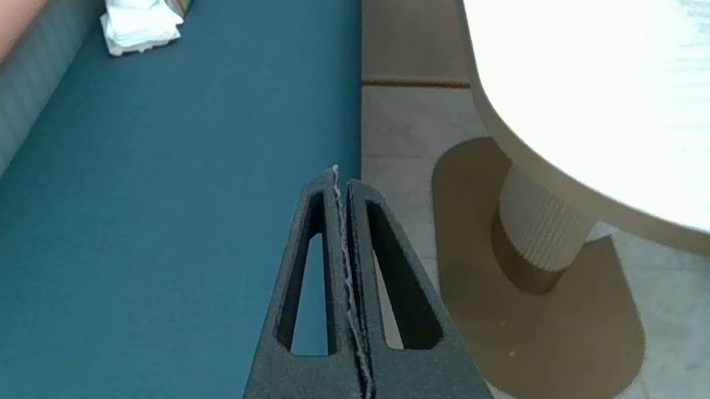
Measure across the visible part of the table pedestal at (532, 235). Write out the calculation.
Real size ≈ 17.4 cm
Edges: (498, 211), (571, 263)
Size in the image = √((571 - 498)² + (263 - 211)²) = 90 px
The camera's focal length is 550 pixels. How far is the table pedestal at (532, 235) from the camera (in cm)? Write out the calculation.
Distance from the camera = focal length × real size / size in the image = 550 × 17.4 / 90 = 106.3 cm
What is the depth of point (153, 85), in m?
0.931
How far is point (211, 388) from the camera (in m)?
0.572
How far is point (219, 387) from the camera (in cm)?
57.1
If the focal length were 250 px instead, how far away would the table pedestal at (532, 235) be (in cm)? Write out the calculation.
Distance from the camera = focal length × real size / size in the image = 250 × 17.4 / 90 = 48.3 cm
